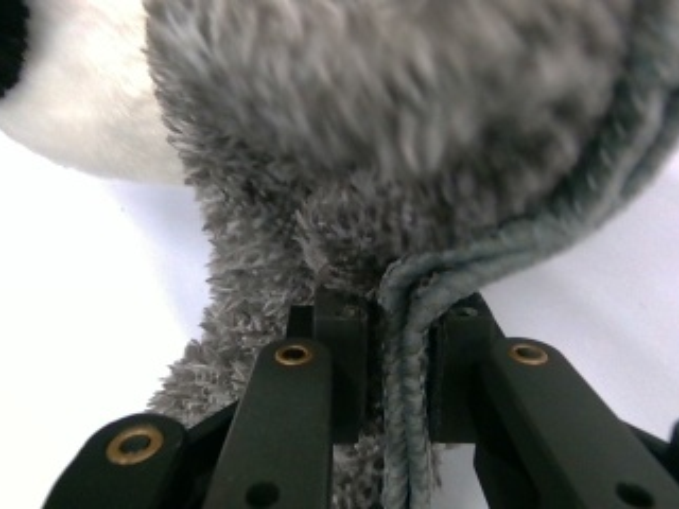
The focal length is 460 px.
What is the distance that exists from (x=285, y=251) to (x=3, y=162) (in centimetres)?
17.9

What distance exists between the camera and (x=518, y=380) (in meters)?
0.065

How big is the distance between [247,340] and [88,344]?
96mm

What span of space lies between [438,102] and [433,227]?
0.022 meters

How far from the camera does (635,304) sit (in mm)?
118

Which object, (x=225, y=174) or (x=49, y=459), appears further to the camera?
(x=49, y=459)

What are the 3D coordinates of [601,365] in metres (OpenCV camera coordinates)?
(0.068, 0.029, 0.118)

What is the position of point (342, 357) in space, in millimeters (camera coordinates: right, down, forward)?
(1, 17, 77)

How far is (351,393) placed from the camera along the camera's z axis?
3.06 inches

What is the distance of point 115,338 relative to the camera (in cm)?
17.3

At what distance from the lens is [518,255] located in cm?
8.1

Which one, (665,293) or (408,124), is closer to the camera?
(408,124)

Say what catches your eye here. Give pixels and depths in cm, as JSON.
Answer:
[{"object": "grey cloth", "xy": [448, 128], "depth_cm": 7.8}]

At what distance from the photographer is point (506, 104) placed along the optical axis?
2.93 inches

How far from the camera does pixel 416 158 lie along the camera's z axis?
8.2 cm

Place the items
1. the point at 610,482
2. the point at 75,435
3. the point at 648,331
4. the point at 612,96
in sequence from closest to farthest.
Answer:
the point at 610,482 < the point at 612,96 < the point at 648,331 < the point at 75,435

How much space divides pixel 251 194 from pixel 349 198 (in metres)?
0.035

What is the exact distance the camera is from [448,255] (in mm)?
82
